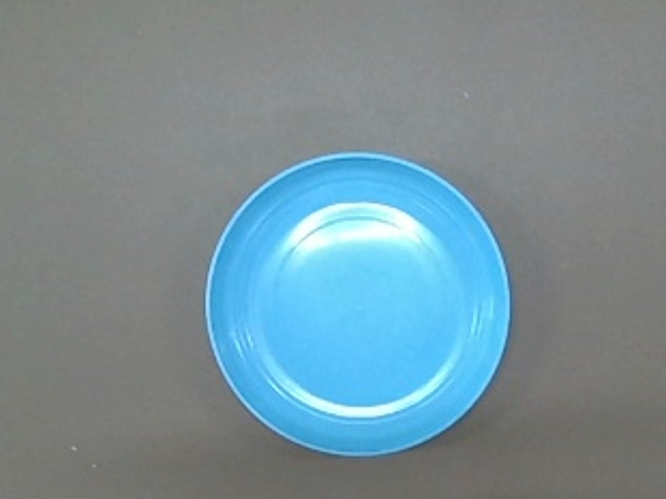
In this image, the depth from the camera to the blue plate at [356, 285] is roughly 55.4 centimetres.
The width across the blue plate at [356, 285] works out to 19.7 centimetres.
